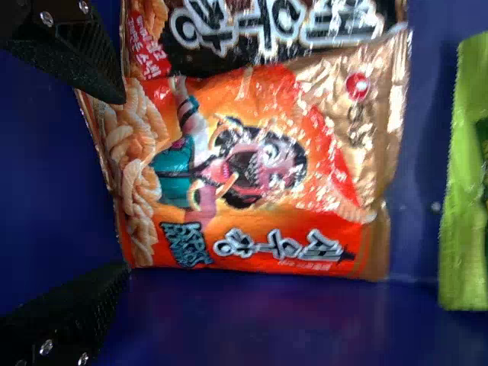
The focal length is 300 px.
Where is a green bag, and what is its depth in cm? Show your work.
Position in the image: (465, 183)
Edge pixels: (462, 41), (462, 310)
Size in pixels = 310 - 41 = 269 px
Actual size ≈ 16.5 cm
Depth = focal length * actual size / size in pixels = 300 * 16.5 / 269 = 18.4 cm
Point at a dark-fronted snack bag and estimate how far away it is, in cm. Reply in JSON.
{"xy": [274, 23], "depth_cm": 18.6}
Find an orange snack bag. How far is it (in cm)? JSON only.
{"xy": [252, 176], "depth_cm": 19.4}
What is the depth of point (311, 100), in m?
0.178
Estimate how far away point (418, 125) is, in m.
0.207
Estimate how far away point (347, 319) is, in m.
0.189
